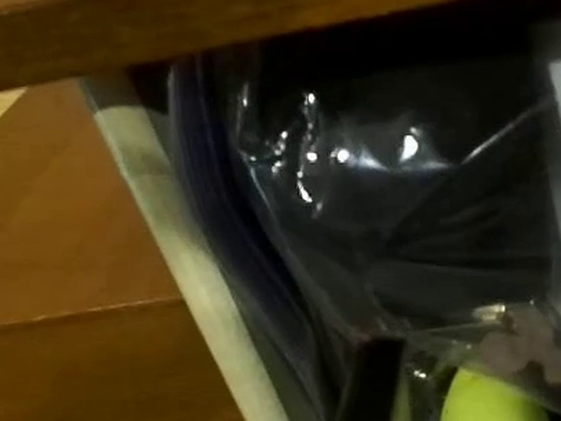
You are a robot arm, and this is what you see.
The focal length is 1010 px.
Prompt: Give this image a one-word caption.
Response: Plastic

Prompt: From where this photo was taken, how far away is the plastic bag at (414, 158)?
Response: It's roughly 22.0 centimetres from the lens.

Prompt: What's the range from the camera to the point at (193, 264)?
Response: Around 25.4 centimetres.

Prompt: which one closer to camera, pixel (507, 188) or pixel (440, 341)?
Response: The closer one is pixel (507, 188).

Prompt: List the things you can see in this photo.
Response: Brown wooden surfaces, a pale strip, shiny clear plastic over something dark, and a bright yellow-green object are in view.

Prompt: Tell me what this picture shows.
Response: It shows a dim close-up of shiny clear plastic with dark contents beside a pale edge and brown wood, with a rounded yellow-green object at the bottom.

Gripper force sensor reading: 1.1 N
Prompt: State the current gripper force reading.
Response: The gripper force reading is 1.1 N.

